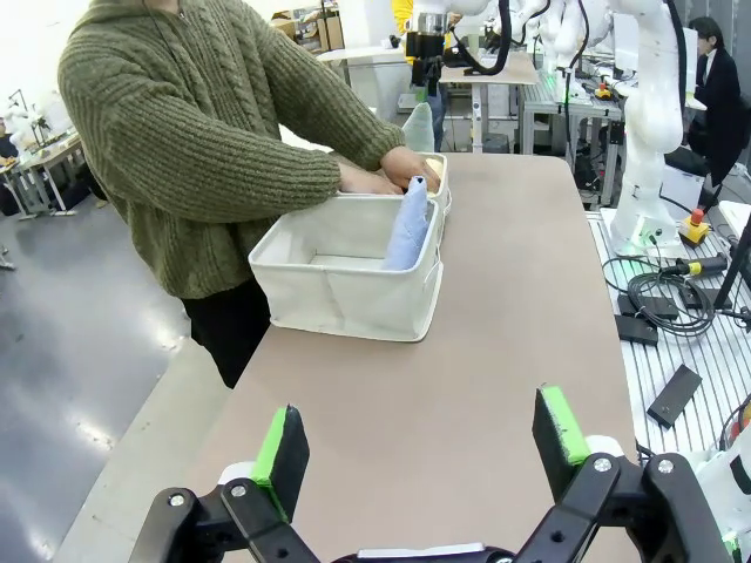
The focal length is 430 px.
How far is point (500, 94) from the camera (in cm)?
424.1
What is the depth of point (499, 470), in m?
0.482
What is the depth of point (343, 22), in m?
3.337
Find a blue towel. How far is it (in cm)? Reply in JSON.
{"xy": [411, 225], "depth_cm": 67.3}
